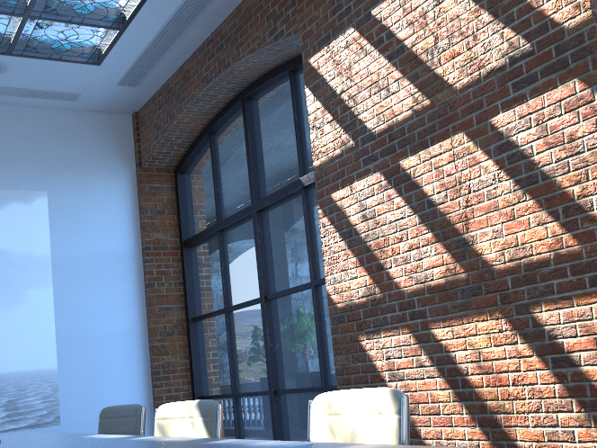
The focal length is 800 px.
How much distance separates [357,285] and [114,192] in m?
4.39

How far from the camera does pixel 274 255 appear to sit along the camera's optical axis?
7014mm

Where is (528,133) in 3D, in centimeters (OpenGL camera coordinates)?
(108, 43, -373)

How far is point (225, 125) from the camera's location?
793 centimetres

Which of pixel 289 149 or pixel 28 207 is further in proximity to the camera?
pixel 28 207

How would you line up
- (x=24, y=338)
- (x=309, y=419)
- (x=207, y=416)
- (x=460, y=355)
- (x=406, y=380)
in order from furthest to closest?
(x=24, y=338)
(x=406, y=380)
(x=460, y=355)
(x=207, y=416)
(x=309, y=419)

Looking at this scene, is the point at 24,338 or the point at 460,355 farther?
the point at 24,338

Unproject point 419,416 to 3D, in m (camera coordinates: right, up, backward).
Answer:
(0.68, -1.09, -4.43)

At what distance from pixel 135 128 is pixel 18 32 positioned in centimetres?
219

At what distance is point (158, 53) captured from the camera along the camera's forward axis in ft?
24.2

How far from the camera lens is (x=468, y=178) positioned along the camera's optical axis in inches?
161

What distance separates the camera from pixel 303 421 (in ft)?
21.5

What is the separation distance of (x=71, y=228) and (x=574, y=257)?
237 inches

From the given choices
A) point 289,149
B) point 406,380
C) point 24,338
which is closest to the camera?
point 406,380

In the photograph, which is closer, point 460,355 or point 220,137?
point 460,355

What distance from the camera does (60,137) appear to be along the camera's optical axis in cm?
849

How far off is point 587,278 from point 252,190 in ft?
13.9

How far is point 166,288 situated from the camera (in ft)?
28.1

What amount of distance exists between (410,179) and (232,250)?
3.55 m

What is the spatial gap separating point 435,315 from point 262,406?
130 inches

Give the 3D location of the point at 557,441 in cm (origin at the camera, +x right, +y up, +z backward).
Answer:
(118, -99, -354)

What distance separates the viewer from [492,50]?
12.9 ft

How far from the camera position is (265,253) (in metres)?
7.15
